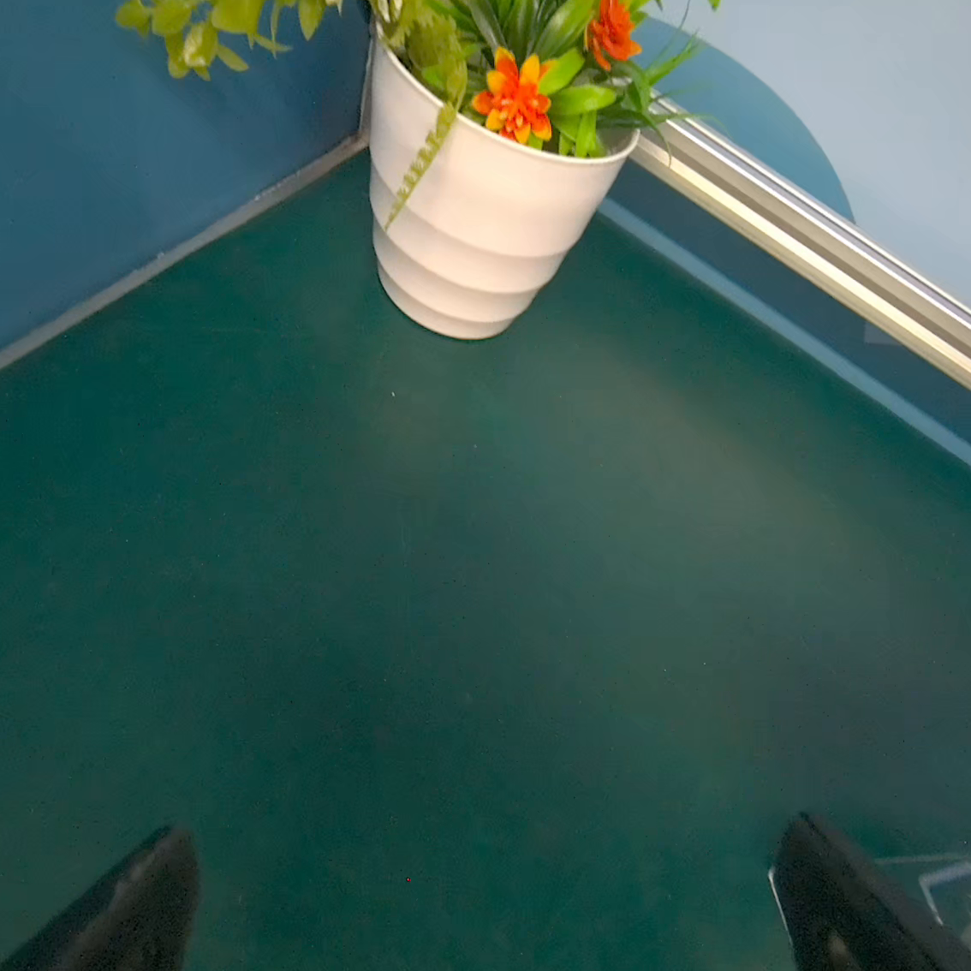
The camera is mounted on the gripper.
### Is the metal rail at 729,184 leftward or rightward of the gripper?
Right, no doubt.

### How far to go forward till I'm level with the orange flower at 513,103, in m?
0.196 meters ahead.

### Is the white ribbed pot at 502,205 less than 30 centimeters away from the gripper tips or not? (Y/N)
Y

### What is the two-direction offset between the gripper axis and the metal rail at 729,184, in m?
To line the gripper up with the metal rail at 729,184 in its own frame, it should move 0.160 meters to the right and 0.088 meters up.

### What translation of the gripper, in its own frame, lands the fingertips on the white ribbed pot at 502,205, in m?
The gripper should go 0.007 meters to the right, 0.080 meters up and 0.198 meters forward.

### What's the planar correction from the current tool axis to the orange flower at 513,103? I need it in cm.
The alignment correction needed for the orange flower at 513,103 in the gripper's frame is 1.1 centimeters to the right and 11.4 centimeters up.

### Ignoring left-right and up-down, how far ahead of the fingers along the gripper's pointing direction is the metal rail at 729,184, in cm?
It's 35.5 centimeters.

